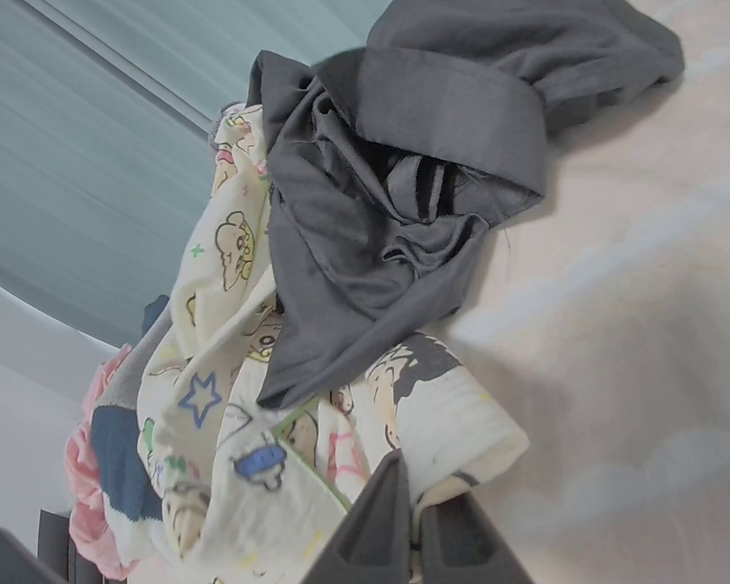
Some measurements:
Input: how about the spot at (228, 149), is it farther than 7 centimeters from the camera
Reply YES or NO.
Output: YES.
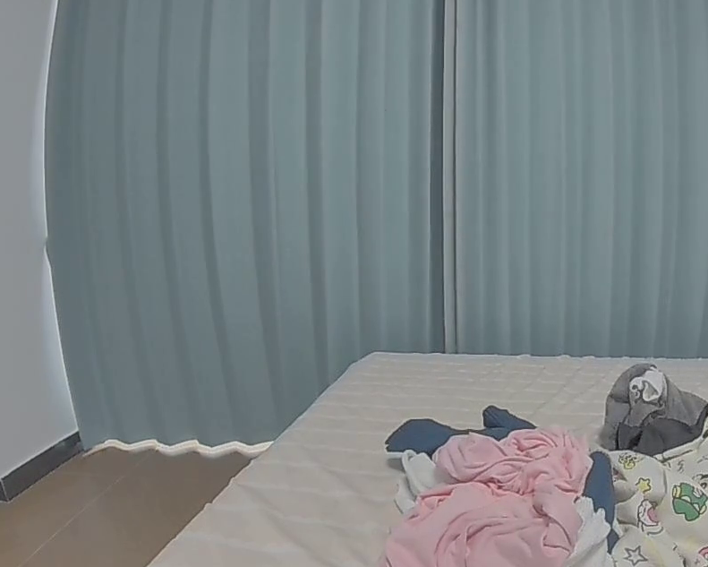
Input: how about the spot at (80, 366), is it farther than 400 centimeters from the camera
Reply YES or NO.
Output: NO.
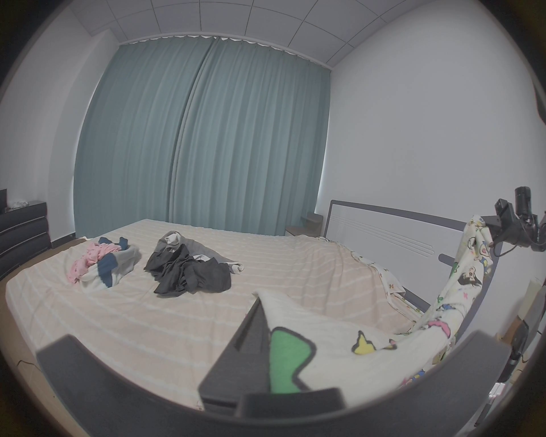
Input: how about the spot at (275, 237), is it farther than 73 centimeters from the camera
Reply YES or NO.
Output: YES.
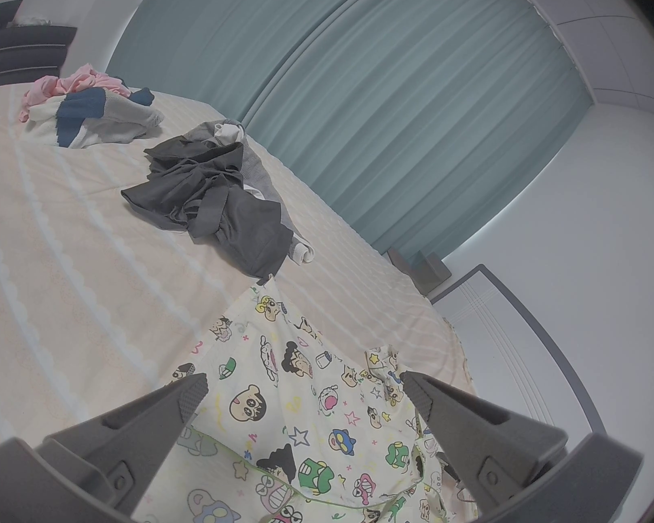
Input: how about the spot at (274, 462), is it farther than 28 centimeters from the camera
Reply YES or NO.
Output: NO.
